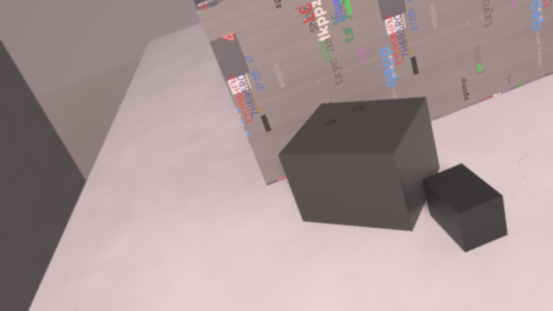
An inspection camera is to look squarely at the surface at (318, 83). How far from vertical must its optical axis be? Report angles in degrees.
About 90°.
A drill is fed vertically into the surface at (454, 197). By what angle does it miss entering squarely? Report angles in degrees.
About 0°.
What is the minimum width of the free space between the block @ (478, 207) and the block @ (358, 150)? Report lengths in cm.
About 0.6cm.
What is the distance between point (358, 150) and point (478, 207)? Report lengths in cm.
About 6.7cm.
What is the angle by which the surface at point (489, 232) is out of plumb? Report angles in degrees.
About 0°.
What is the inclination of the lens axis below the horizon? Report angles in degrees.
About 27°.
